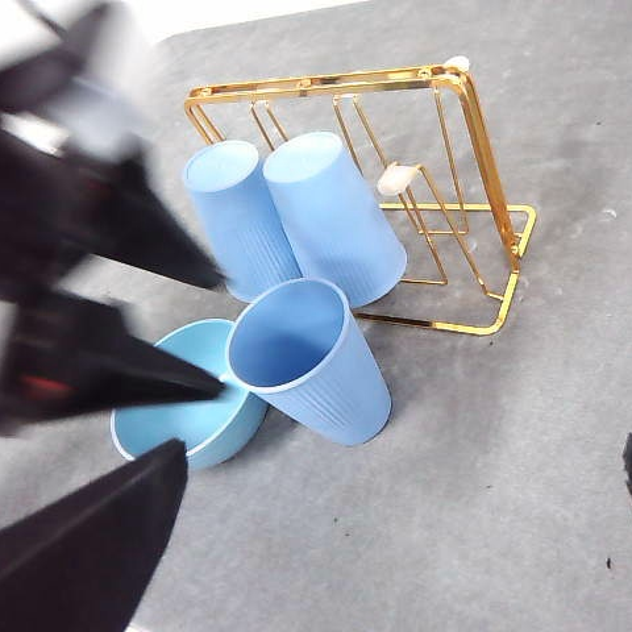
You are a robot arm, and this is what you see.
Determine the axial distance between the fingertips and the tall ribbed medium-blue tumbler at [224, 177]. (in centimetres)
31.4 cm.
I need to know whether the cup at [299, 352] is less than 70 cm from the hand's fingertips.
Yes.
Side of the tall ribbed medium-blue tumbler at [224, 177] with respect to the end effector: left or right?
Left.
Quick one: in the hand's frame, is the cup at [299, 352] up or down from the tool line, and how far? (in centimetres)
Down: 9.8 cm.
